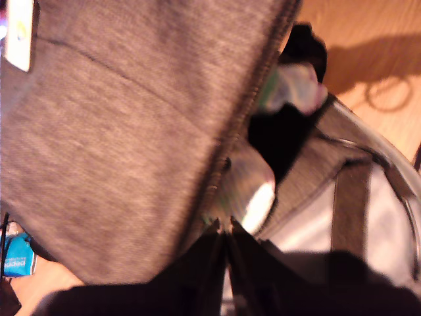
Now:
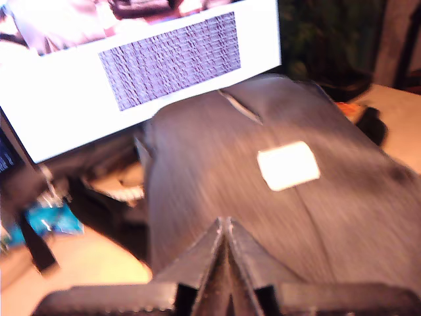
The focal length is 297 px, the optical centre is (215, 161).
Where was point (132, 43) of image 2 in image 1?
out of view
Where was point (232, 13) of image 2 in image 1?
out of view
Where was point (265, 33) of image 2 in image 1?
out of view
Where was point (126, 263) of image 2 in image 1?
hidden
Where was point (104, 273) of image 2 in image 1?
hidden
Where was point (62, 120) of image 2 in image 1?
out of view
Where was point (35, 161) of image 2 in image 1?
out of view
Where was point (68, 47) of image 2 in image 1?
out of view
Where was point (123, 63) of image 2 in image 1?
out of view
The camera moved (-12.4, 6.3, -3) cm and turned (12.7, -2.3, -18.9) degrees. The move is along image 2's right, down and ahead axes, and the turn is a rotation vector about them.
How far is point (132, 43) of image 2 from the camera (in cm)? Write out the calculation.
In image 1: out of view, so can't triangulate
Depth by eye ~ 49.9 cm
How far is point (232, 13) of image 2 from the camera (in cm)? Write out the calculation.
In image 1: out of view, so can't triangulate
Depth by eye ~ 57.4 cm
